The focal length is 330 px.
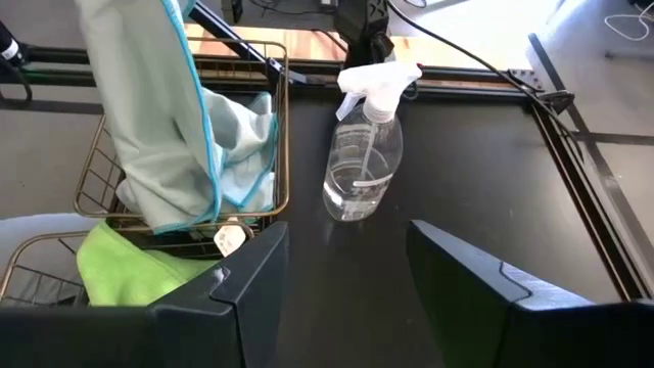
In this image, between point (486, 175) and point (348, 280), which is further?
point (486, 175)

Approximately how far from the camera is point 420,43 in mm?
721

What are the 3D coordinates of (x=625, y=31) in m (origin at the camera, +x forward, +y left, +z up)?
(2.449, -2.243, 1.118)

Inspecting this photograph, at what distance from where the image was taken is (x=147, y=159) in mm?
319

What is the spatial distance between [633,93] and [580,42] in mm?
517

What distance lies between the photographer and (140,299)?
0.982ft

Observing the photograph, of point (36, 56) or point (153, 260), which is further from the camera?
point (36, 56)

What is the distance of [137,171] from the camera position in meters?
0.31

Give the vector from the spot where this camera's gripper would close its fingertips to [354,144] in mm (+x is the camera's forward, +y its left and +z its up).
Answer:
(268, -23, 60)

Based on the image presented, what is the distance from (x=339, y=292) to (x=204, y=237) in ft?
0.61

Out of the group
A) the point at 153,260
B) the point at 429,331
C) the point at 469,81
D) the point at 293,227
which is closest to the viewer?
the point at 153,260

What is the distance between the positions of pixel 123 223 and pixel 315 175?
27.5cm

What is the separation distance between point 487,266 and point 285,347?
37.9cm

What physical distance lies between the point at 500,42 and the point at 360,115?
0.60 meters

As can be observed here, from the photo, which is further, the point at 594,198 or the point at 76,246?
the point at 594,198

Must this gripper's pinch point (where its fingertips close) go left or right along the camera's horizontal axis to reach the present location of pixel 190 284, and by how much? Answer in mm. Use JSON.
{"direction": "left", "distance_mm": 37}

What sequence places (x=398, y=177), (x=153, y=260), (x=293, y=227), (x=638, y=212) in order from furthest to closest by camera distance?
(x=638, y=212), (x=398, y=177), (x=293, y=227), (x=153, y=260)

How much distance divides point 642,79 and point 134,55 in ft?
9.81

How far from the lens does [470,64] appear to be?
2.271 ft

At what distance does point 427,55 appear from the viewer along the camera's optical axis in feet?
2.29

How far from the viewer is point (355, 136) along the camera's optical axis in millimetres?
371

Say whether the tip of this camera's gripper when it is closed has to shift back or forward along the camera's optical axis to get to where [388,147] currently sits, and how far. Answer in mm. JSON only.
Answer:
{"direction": "forward", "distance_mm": 262}

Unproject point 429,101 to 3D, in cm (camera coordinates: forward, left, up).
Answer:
(64.6, -20.4, 15.5)

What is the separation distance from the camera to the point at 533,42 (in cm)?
226.2

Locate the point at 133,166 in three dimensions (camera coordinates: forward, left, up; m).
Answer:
(0.314, 0.182, 0.015)

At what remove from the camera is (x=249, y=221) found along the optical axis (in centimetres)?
36.6

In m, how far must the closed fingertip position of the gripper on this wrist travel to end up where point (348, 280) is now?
0.36
